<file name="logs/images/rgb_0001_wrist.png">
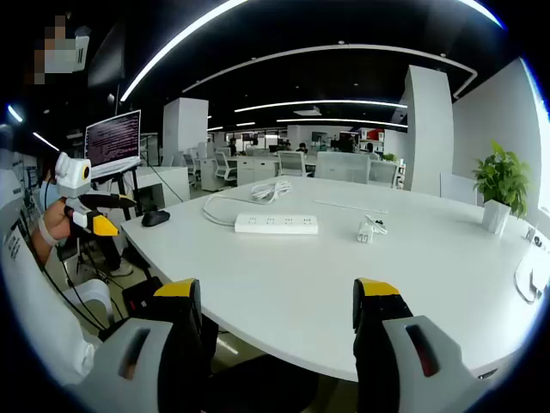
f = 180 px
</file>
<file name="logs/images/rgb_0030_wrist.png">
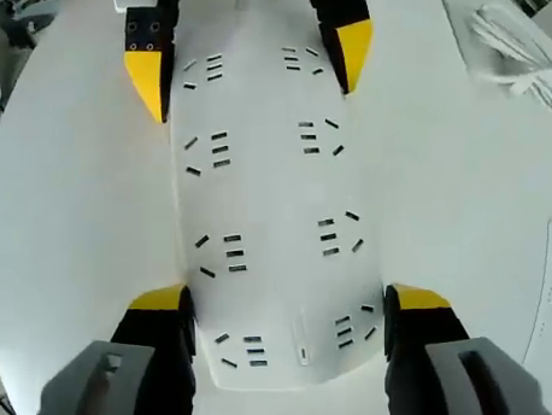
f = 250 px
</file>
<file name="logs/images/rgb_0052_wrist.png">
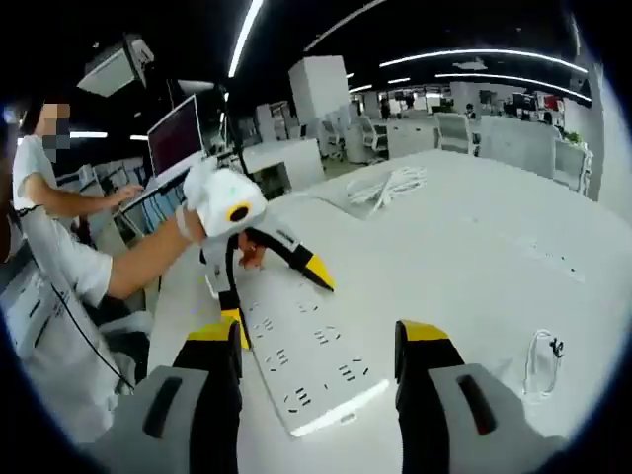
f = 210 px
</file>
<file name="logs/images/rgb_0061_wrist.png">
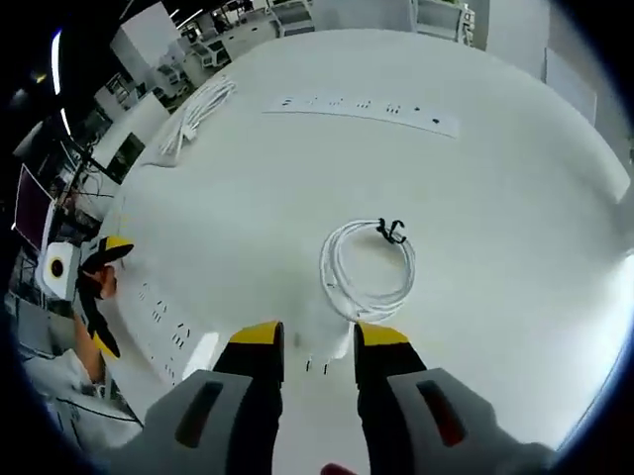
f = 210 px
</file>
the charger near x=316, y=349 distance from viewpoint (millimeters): 147
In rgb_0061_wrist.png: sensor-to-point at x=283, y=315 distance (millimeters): 164
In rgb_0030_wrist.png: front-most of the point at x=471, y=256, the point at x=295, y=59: point at x=295, y=59
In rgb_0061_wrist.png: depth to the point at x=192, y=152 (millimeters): 303
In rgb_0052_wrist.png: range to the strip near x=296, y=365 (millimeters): 173
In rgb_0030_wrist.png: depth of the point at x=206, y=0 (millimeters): 148
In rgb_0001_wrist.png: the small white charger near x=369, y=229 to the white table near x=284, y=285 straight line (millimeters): 248
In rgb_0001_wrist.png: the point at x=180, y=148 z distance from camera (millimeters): 4191
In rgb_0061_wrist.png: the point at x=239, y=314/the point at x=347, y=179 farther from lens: point at x=347, y=179
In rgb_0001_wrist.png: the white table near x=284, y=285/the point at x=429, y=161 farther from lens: point at x=429, y=161
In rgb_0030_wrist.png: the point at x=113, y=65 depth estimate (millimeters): 138
